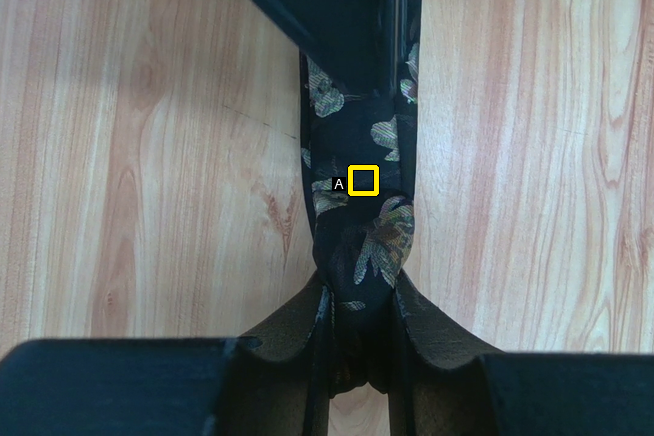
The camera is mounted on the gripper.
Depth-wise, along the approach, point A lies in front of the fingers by 0.9 inches.
